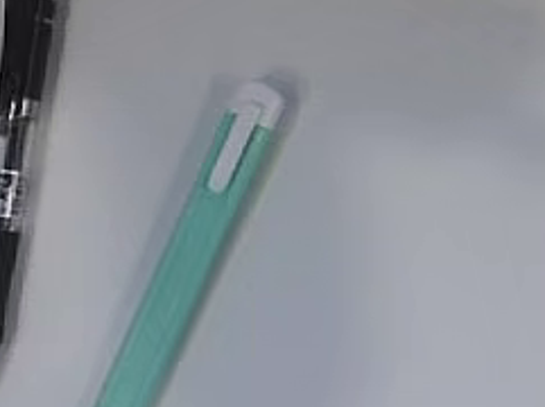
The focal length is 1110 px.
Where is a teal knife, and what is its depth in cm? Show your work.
Pixel: (191, 299)
Edge pixels: (160, 256), (214, 280)
Apparent size = sqrt((214 - 160)**2 + (280 - 256)**2) = 59 px
Physical size ~ 1.8 cm
Depth = focal length * physical size / apparent size = 1110 * 1.8 / 59 = 33.9 cm
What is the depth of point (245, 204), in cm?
35.9
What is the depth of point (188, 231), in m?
0.350
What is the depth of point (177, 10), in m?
0.360
